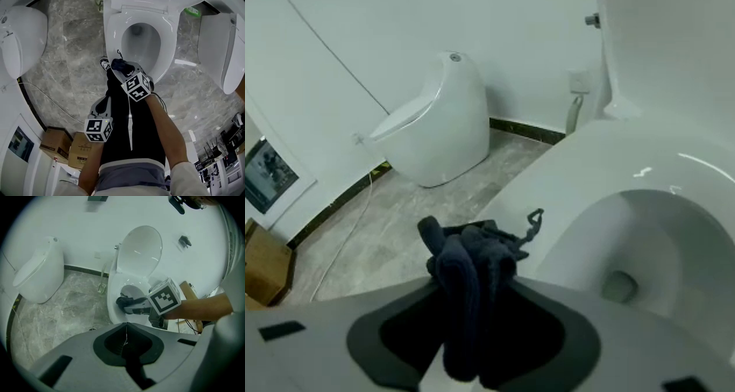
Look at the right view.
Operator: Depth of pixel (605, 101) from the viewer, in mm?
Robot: approximately 251 millimeters
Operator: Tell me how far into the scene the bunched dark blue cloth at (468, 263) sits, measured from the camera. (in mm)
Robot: approximately 92 millimeters
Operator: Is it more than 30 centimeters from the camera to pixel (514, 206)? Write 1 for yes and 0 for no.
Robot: 0
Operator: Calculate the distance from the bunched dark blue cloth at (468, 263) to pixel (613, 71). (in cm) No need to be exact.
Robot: approximately 33 centimeters
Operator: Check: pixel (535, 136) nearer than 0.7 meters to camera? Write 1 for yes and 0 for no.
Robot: 0
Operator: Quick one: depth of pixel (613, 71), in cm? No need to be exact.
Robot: approximately 21 centimeters
